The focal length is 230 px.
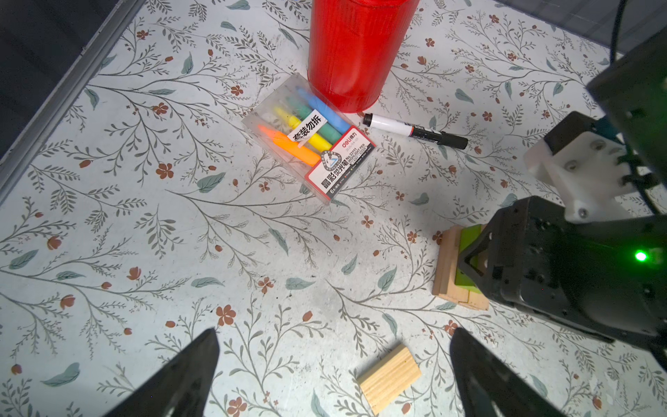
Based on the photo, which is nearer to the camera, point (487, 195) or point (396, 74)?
point (487, 195)

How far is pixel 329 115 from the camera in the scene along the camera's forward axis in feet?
0.967

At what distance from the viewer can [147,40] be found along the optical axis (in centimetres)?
30.3

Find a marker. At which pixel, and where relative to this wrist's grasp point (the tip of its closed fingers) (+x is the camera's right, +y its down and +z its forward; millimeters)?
[415, 132], offset (109, -145, 218)

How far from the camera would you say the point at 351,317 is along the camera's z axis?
0.256 metres

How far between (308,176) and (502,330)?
284mm

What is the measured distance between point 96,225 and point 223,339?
172 mm

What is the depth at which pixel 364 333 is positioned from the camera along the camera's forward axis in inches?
10.01

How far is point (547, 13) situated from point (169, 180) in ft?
2.221

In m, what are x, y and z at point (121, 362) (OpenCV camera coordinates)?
(-0.197, 0.133, 0.217)

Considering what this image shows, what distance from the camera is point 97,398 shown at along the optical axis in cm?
20.8

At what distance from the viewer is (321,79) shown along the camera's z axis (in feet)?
0.939

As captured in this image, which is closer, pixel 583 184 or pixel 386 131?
pixel 583 184

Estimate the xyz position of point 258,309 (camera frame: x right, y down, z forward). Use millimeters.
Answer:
(-78, 98, 245)

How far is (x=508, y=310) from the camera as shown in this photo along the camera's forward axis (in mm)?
284

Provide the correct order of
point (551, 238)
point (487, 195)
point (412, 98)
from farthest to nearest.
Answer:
point (412, 98), point (487, 195), point (551, 238)

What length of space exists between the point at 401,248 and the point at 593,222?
0.164 metres

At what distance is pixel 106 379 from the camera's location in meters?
0.212
